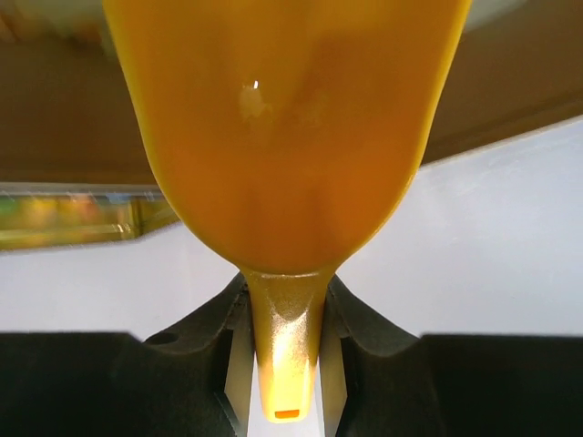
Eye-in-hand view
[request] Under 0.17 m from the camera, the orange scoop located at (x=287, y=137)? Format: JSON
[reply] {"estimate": true}
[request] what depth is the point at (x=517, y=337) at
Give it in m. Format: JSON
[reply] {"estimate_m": 0.034}
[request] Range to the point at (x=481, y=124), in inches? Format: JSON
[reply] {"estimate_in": 4.6}
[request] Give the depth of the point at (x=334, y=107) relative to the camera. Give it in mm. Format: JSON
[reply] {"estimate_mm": 76}
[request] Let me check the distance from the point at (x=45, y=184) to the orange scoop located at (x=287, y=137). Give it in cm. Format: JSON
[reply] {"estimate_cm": 8.7}
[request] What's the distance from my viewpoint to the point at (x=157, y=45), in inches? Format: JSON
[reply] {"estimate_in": 2.7}
